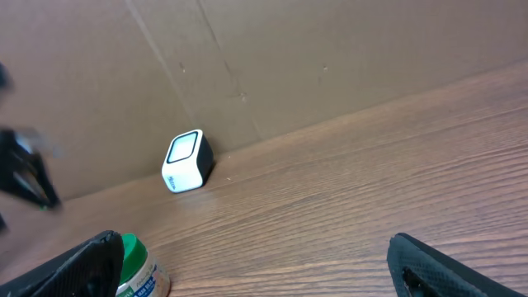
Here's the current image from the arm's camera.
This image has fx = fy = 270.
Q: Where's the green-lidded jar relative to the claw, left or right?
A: left
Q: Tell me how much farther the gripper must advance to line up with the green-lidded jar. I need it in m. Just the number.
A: 0.145
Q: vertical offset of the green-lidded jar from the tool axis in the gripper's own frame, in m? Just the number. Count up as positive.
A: -0.201
